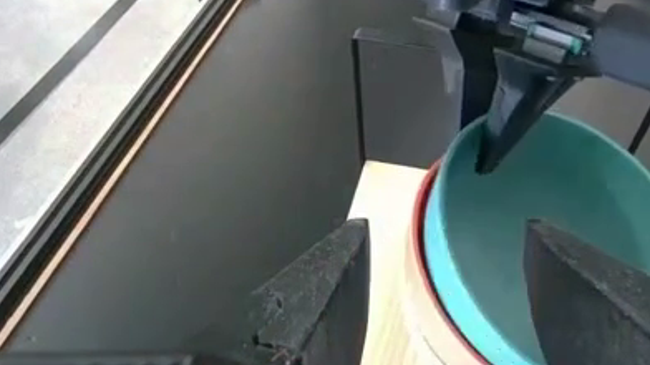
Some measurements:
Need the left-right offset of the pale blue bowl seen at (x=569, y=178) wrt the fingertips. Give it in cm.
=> right 8.3cm
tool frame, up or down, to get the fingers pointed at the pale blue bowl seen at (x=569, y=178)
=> down
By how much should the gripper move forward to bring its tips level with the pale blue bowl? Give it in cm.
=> 17.6cm
